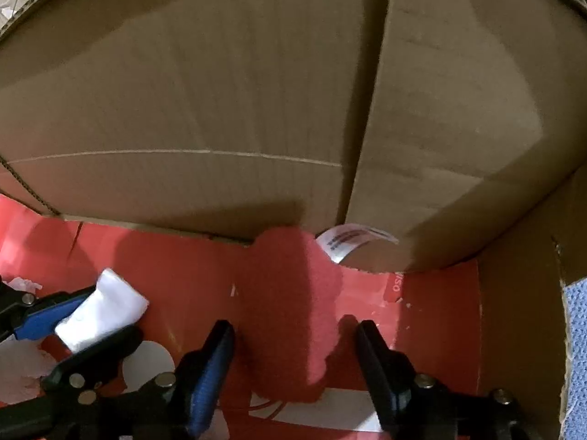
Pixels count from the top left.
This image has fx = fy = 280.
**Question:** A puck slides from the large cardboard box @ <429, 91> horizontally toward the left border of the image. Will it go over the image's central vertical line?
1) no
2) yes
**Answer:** 2

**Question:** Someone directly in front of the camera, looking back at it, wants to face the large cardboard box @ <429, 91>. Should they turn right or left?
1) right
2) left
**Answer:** 2

